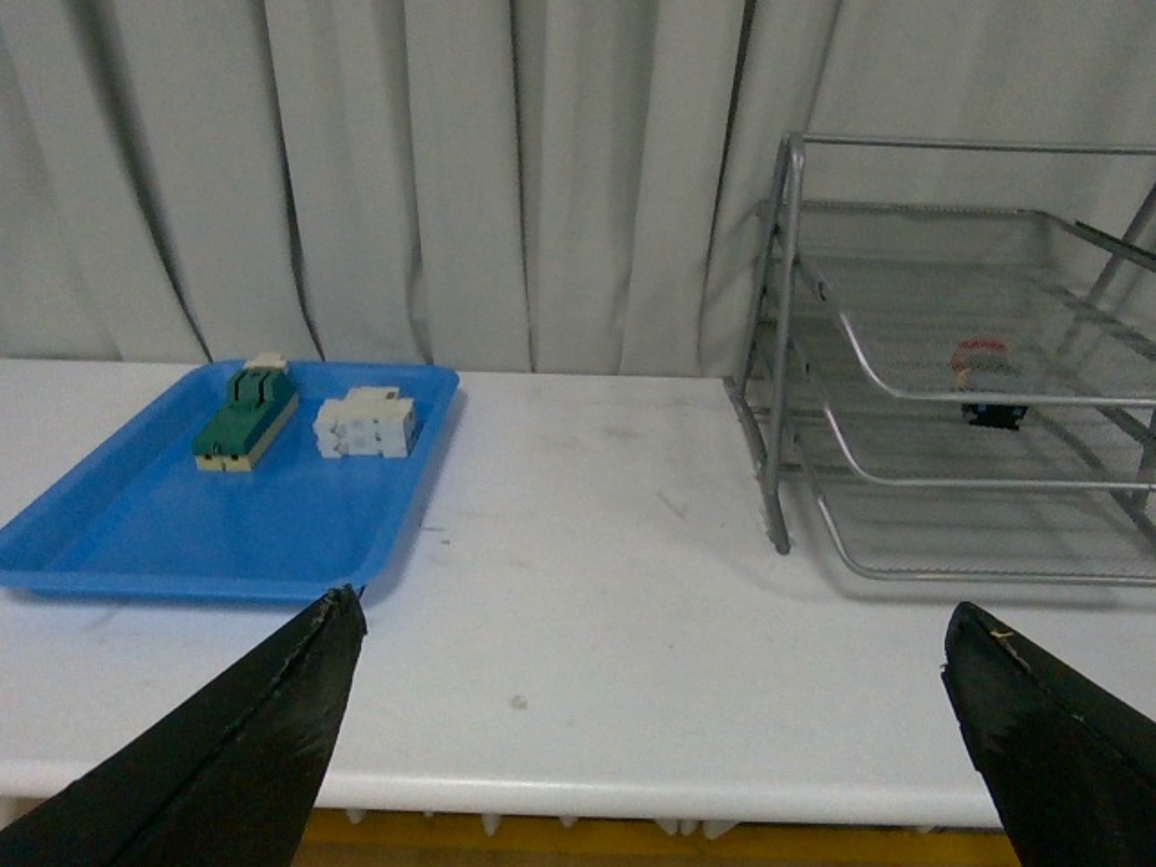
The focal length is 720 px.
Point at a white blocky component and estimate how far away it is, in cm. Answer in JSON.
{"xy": [371, 419], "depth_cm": 58.8}
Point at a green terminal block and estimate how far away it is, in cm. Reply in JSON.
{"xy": [239, 434], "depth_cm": 58.8}
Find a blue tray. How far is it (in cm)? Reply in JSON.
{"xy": [138, 524], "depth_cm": 53.0}
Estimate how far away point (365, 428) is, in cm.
59.2
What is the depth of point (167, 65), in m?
0.591
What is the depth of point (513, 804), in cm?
35.6
